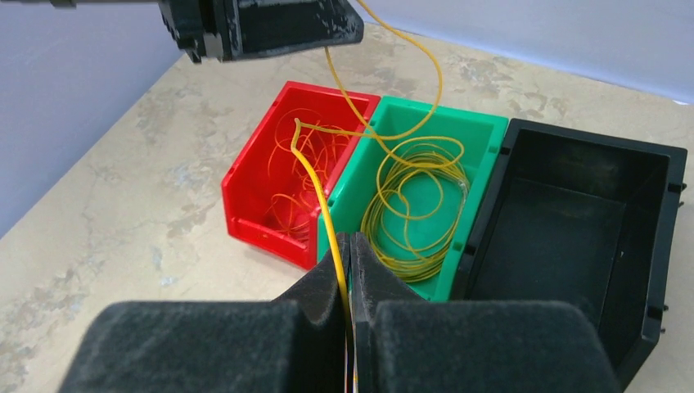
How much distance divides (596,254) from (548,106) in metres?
0.168

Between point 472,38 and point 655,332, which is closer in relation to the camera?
point 655,332

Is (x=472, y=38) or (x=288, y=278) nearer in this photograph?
(x=288, y=278)

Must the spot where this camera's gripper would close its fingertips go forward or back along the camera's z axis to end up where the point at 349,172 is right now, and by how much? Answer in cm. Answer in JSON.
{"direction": "forward", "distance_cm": 17.0}

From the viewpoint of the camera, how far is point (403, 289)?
0.087m

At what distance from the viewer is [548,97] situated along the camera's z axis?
0.388 m

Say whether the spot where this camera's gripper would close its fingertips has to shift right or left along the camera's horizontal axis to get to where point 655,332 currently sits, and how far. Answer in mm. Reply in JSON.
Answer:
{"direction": "right", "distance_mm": 182}

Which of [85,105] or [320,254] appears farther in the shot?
[85,105]

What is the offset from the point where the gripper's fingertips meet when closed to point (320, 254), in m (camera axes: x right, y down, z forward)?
(-0.028, 0.032, 0.172)

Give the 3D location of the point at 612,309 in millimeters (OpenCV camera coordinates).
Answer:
(195, 81, 265)

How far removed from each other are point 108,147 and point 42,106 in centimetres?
11.0

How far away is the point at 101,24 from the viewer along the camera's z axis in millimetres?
566

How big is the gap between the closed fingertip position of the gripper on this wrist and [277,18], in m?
0.112

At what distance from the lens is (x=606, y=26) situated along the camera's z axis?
0.344 metres

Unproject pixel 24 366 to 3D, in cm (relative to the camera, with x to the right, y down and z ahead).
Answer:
(-39.6, 19.7, 42.4)

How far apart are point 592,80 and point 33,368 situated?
722 mm

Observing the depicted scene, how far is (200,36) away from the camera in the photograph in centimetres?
14.0

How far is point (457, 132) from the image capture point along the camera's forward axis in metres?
0.330

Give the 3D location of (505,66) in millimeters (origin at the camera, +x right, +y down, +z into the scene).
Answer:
(182, -163, 424)

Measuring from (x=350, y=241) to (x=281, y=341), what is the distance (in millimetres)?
96

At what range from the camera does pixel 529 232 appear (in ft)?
1.080

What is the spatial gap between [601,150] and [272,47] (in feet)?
0.836

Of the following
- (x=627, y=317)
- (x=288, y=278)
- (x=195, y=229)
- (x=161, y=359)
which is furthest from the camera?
(x=195, y=229)

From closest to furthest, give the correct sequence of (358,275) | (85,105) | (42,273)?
(358,275), (42,273), (85,105)

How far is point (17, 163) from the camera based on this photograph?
56.0cm

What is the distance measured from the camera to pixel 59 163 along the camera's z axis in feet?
1.971

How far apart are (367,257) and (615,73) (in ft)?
1.357
